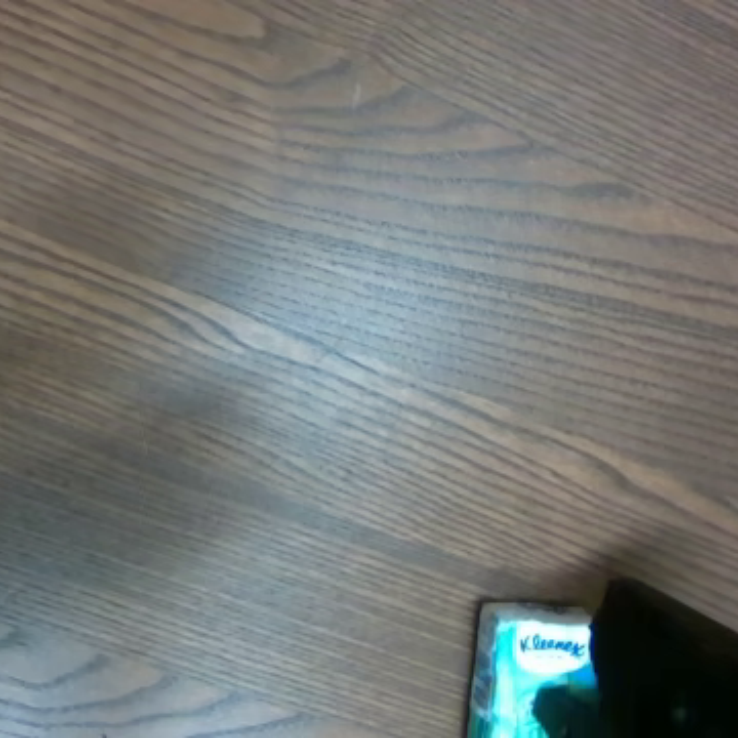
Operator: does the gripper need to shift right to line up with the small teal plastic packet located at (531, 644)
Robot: yes
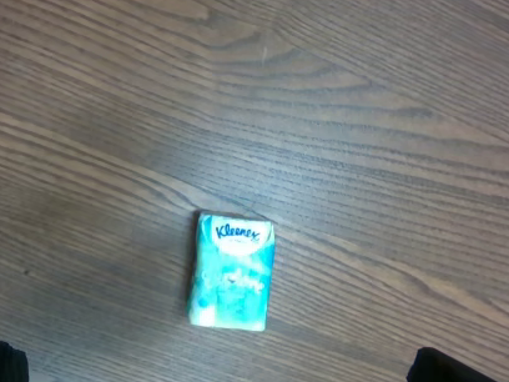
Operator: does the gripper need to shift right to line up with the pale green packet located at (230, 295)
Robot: yes
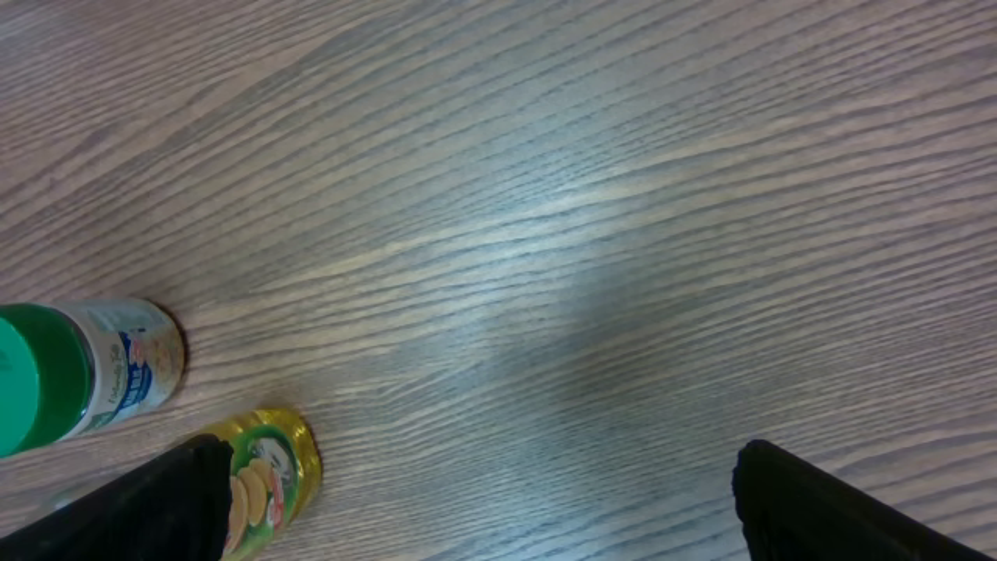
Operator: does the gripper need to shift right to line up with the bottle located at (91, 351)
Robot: no
